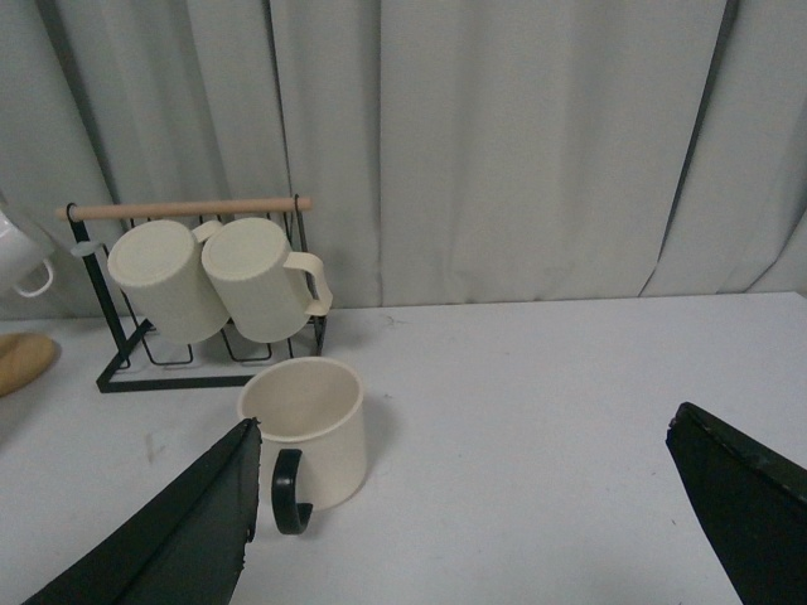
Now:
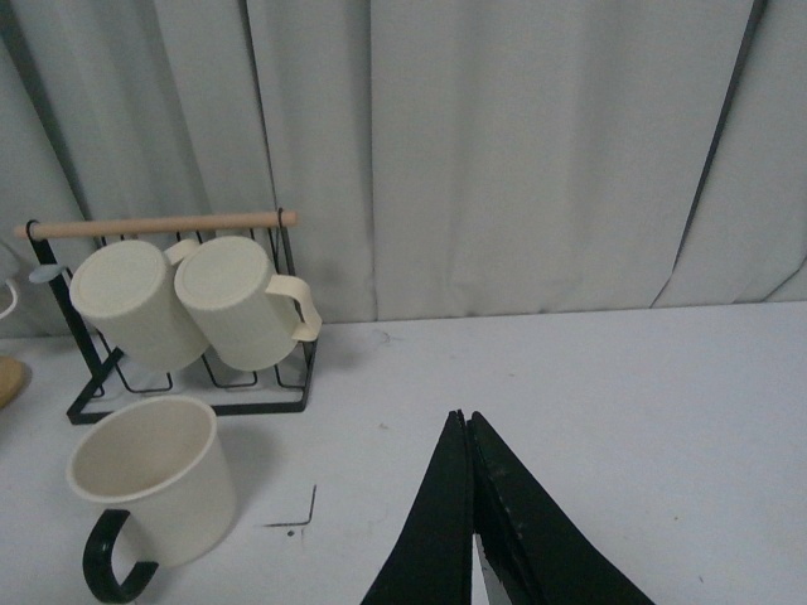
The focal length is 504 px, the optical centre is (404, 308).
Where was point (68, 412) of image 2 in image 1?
[97, 381]
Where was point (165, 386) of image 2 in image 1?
[186, 359]
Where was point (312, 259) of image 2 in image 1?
[323, 244]
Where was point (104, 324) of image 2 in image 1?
[137, 293]
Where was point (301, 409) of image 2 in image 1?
hidden
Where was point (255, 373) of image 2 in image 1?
[269, 348]
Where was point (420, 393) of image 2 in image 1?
[422, 369]
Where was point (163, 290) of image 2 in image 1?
[191, 263]
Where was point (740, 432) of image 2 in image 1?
[717, 404]
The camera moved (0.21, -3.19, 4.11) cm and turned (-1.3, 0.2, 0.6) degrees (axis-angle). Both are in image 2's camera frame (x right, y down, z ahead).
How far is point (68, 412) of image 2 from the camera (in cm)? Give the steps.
Match in image 1: (97, 381)
Lens distortion: small
Without the rotation = (97, 381) rotated by (1.3, -0.2, -0.6) degrees = (96, 373)
Parallax in y = 373 - 412 = -39 px
Pixels from centre = 373 - 308 = 65 px
Depth = (focal length * move down - pixels from centre * move ahead) / parallax = (504 * (-3.19) - 65 * 4.11) / (-39) = (-1607.76 - 267.15) / (-39) = -1874.91 / (-39) = 48.1 cm
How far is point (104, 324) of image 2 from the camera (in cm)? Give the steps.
Match in image 1: (137, 293)
Lens distortion: small
Without the rotation = (137, 293) rotated by (1.3, -0.2, -0.6) degrees = (134, 284)
Parallax in y = 284 - 324 = -40 px
Pixels from centre = 284 - 308 = -24 px
Depth = (focal length * move down - pixels from centre * move ahead) / parallax = (504 * (-3.19) - (-24) * 4.11) / (-40) = (-1607.76 - (-98.64)) / (-40) = -1509.12 / (-40) = 37.7 cm
